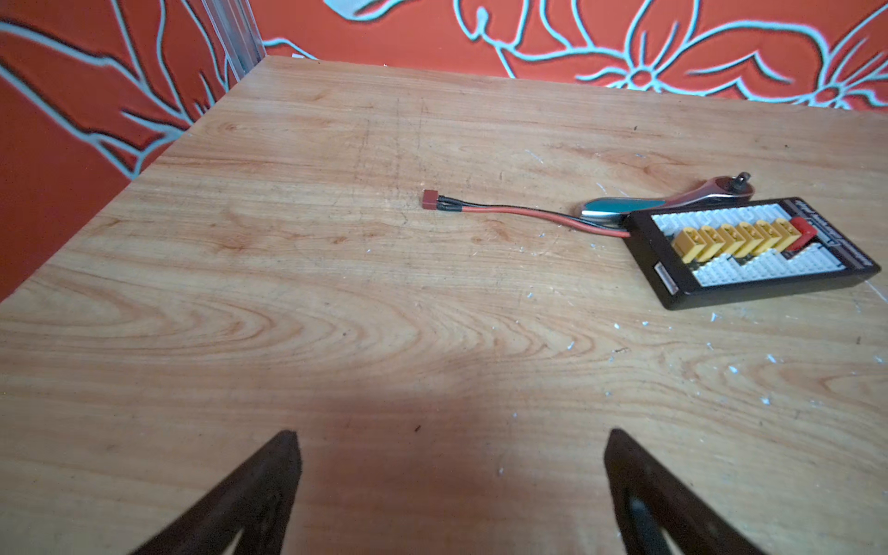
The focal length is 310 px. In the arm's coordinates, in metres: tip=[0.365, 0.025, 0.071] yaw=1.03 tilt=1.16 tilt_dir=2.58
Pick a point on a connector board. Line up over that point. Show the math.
Connector board: pixel (763, 249)
Going straight down, the gripper lands at: (445, 477)
Offset right in the image ~ 0.206 m
Offset up in the image ~ 0.115 m
Image right, in the arm's axes = (cos(yaw), sin(yaw)) = (cos(1.03), sin(1.03)) = (0.515, 0.857)
Image up, in the arm's axes = (-sin(yaw), cos(yaw)) = (-0.857, 0.515)
Move = offset right * image right + offset up * image up = 0.206 * (0.515, 0.857) + 0.115 * (-0.857, 0.515) = (0.008, 0.236) m
New position = tip + move = (0.365, 0.025) + (0.008, 0.236) = (0.373, 0.261) m
Length of the move = sqrt(0.008**2 + 0.236**2) = 0.236 m
Lined up to begin with (within 0.02 m)? 0.236 >= 0.02, so no
